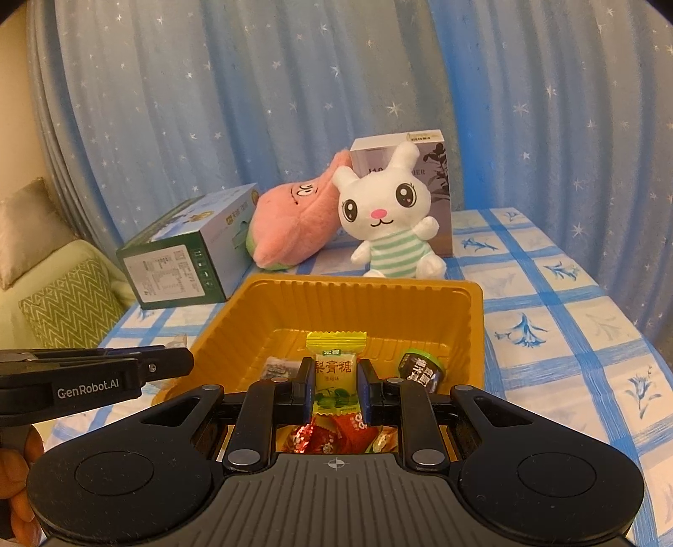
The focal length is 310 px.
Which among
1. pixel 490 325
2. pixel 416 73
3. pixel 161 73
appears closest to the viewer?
pixel 490 325

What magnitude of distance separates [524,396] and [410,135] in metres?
0.372

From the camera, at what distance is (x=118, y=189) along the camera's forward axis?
97.2 centimetres

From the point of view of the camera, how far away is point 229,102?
0.673 meters

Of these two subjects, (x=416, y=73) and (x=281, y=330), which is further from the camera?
(x=416, y=73)

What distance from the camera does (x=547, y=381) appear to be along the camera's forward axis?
251 millimetres

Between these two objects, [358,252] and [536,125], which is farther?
[536,125]

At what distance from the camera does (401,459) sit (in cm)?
5.8

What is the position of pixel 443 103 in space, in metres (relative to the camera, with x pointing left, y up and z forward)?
(-0.208, 0.363, 0.505)

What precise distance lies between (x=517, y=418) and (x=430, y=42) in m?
0.635

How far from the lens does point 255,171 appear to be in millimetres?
769

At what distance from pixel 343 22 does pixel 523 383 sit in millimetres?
652

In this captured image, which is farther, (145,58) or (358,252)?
(145,58)

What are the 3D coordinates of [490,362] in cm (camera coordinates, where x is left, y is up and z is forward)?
(-15.8, -7.3, 28.9)

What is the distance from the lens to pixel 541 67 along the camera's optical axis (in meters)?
0.383

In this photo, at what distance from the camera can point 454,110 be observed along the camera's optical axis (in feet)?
1.698

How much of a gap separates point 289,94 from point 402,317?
57.3 centimetres

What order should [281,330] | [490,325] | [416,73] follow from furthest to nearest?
[416,73] > [281,330] > [490,325]

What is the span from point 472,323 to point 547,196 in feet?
1.606

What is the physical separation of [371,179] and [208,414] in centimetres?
35.8

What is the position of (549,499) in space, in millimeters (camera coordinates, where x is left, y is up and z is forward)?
(-38, -38, 37)

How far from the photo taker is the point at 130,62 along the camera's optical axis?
631 mm

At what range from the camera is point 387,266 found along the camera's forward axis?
1.289 ft
